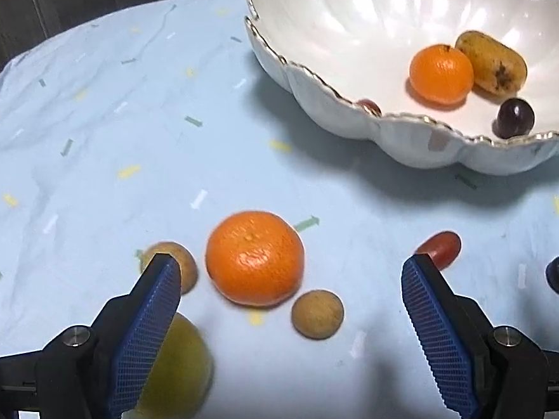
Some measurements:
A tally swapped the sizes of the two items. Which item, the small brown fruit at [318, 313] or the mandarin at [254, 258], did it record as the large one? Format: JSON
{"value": "the small brown fruit"}
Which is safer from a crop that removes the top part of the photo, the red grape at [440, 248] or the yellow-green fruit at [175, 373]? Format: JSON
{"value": "the yellow-green fruit"}
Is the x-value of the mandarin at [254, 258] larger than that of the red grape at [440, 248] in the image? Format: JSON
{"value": "no"}
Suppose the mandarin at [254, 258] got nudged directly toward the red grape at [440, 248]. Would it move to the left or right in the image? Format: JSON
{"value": "right"}
